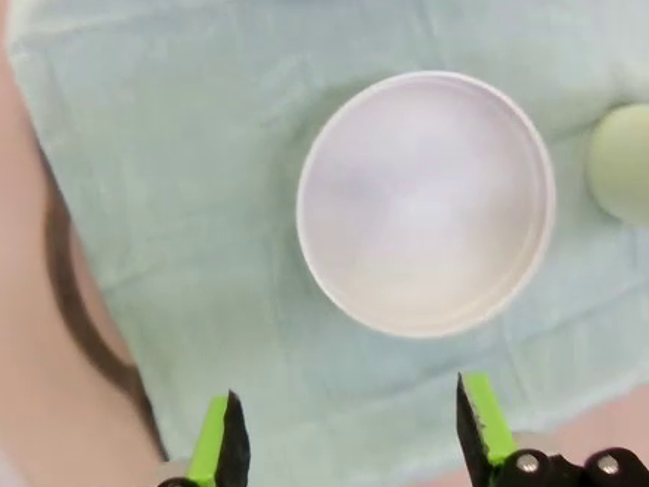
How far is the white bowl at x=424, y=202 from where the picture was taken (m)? Roughly 0.263 m.
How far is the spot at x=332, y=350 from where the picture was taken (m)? Roughly 0.277 m.
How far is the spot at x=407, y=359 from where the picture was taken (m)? Roughly 0.290 m.
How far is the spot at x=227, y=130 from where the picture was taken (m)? Roughly 0.244 m.
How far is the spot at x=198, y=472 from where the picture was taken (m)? Roughly 0.104 m.
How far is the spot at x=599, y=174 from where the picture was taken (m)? Roughly 0.271 m.
